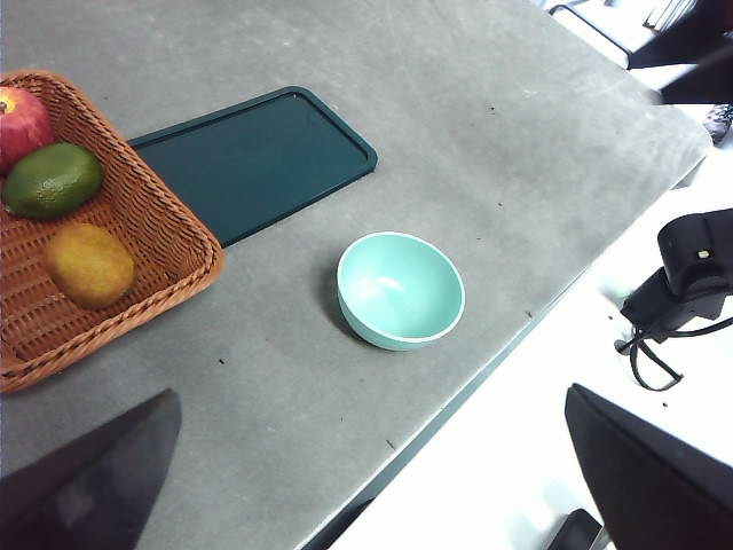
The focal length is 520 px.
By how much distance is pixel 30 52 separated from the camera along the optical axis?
59.8 centimetres

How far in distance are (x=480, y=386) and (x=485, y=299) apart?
103 millimetres

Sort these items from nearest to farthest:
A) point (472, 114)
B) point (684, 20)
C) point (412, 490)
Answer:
point (684, 20), point (412, 490), point (472, 114)

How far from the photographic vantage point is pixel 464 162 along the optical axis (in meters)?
0.685

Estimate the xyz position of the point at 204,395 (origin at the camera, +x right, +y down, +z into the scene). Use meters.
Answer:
(-0.138, 0.097, 0.421)

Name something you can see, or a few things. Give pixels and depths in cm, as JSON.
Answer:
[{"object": "basket", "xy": [173, 246], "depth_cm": 44.9}]

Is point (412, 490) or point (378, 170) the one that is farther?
point (378, 170)

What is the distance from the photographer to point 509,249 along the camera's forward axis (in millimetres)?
612

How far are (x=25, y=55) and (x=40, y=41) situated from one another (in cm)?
3.1

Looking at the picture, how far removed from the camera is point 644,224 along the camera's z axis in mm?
703

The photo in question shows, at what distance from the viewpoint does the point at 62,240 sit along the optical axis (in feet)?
1.324

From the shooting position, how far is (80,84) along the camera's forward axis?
1.934ft

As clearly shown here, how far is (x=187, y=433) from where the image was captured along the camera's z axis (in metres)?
0.401

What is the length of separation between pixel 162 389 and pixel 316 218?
0.237 meters

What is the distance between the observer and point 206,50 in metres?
0.681

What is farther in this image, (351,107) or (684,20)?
(351,107)

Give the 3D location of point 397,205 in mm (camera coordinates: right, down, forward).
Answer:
(26, -82, 606)

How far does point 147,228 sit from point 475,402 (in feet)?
1.101
